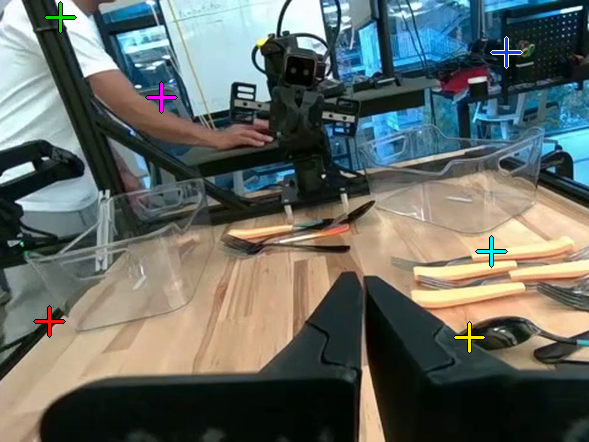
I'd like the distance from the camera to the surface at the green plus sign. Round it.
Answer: ~26 inches
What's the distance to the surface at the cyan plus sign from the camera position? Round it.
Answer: ~18 inches
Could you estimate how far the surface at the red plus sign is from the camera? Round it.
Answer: ~22 inches
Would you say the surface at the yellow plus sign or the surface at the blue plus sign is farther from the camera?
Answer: the surface at the blue plus sign
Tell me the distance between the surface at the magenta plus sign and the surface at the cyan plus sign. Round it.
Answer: ~79 inches
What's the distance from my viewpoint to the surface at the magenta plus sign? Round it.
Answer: ~83 inches
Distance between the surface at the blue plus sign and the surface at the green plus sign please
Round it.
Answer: ~83 inches
